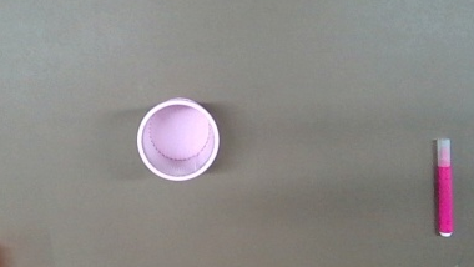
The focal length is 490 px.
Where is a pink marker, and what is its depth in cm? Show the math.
Pixel: (443, 187)
Edges: (443, 139), (446, 236)
Size in pixels = sqrt((446 - 443)**2 + (236 - 139)**2) = 97 px
True size ~ 13.1 cm
Distance = focal length * true size / size in pixels = 490 * 13.1 / 97 = 66.2 cm
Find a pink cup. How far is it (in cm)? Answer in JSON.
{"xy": [178, 139], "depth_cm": 62.1}
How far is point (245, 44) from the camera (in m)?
0.607
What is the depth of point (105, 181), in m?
0.647
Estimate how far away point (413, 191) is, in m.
0.643
